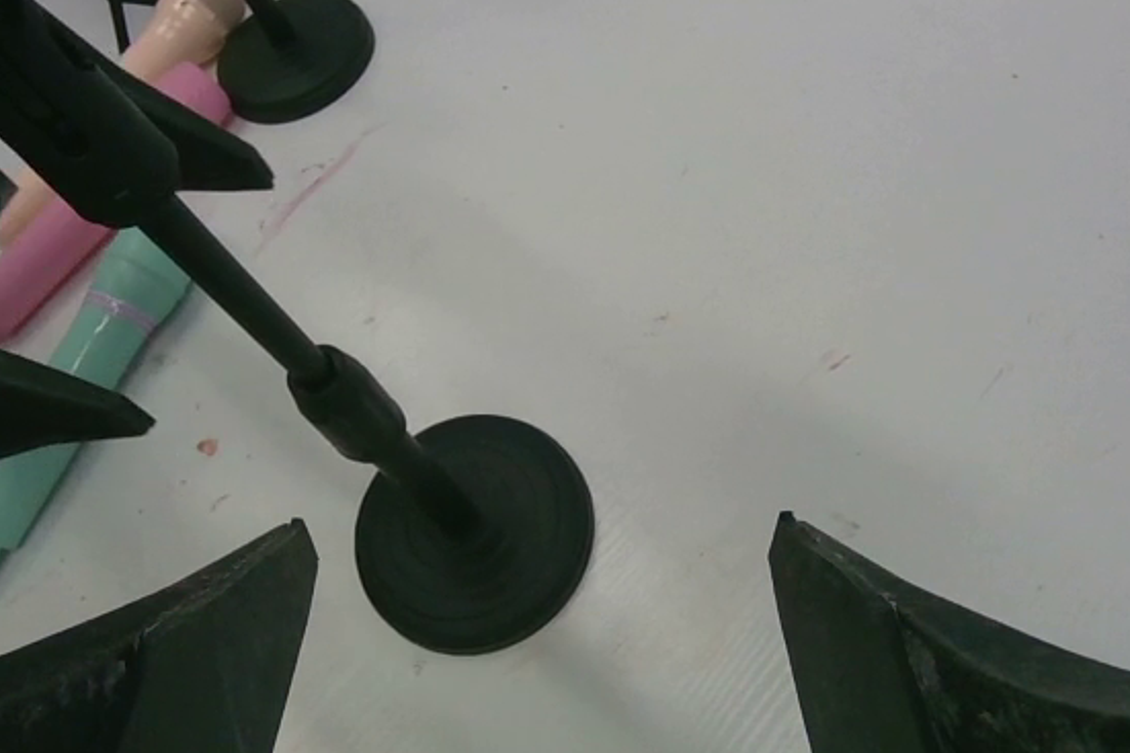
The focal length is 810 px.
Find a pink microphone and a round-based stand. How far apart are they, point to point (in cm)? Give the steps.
Pink microphone: at (60, 241), depth ≈ 48.2 cm
Round-based stand: at (474, 596), depth ≈ 34.1 cm
Gap across the image ≈ 32.6 cm
Depth gap = 48.2 - 34.1 = 14.1 cm
Straight-line distance = √(gap across the image² + depth gap²) = √(32.6² + 14.1²) = 35.5 cm
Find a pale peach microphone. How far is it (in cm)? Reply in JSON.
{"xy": [202, 5], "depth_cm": 52.9}
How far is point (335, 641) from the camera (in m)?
0.36
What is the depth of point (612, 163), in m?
0.44
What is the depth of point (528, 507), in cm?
35.2
